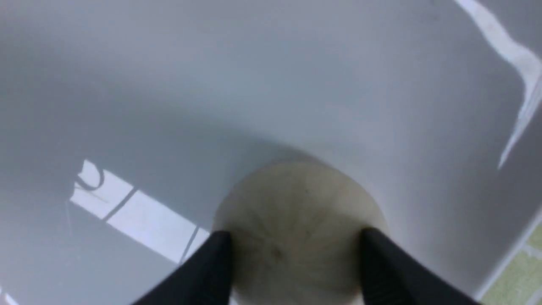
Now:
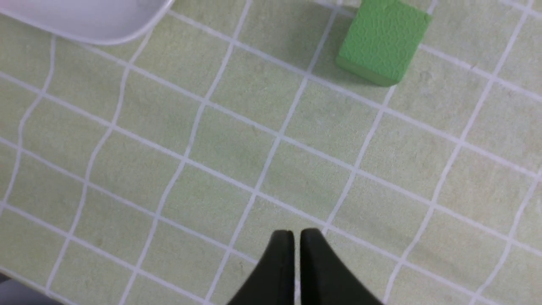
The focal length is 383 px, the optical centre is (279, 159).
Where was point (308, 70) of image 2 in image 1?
out of view
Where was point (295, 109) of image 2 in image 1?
out of view
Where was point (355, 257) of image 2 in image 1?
out of view
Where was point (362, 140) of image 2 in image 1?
out of view
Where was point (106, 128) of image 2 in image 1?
out of view
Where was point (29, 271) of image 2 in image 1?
out of view
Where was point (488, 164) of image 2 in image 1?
out of view
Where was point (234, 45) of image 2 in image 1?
out of view
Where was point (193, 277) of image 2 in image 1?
out of view
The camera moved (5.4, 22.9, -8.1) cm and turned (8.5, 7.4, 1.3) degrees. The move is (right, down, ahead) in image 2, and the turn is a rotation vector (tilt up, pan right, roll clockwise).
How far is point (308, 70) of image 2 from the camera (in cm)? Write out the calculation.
Match in image 1: out of view, so can't triangulate
Depth ≈ 23.2 cm
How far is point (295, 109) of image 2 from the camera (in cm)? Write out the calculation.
Match in image 1: out of view, so can't triangulate
Depth ≈ 23.4 cm
